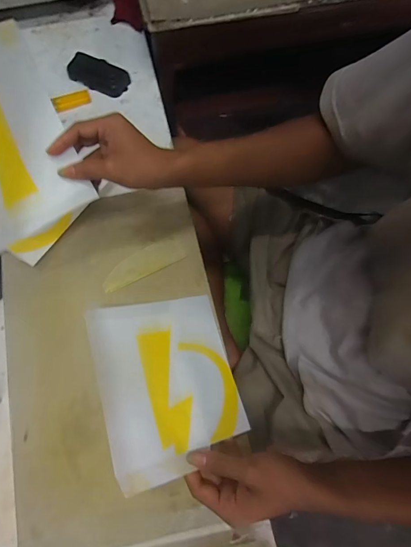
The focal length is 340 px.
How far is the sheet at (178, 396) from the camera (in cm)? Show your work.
Endpoints: (150, 302), (183, 476)
Real size ≈ 20.6 cm
Size in pixels = √((183 - 150)² + (476 - 302)²) = 177 px
Distance = focal length · real size / size in pixels = 340 · 20.6 / 177 = 39.6 cm
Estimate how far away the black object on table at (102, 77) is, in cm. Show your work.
Endpoints: (69, 61), (127, 90)
Real size ≈ 10.9 cm
Size in pixels = √((127 - 69)² + (90 - 61)²) = 65 px
Distance = focal length · real size / size in pixels = 340 · 10.9 / 65 = 57.0 cm
